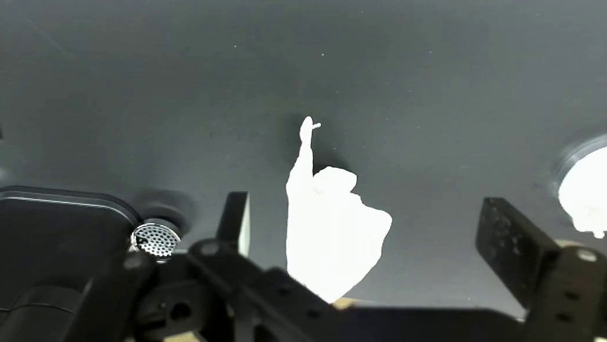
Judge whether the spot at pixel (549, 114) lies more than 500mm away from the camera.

Yes.

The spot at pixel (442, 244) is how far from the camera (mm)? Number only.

781

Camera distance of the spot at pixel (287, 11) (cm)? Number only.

55.3

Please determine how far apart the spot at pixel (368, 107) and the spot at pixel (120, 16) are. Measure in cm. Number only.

36.4

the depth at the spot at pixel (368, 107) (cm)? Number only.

62.9

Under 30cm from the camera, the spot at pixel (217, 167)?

No.

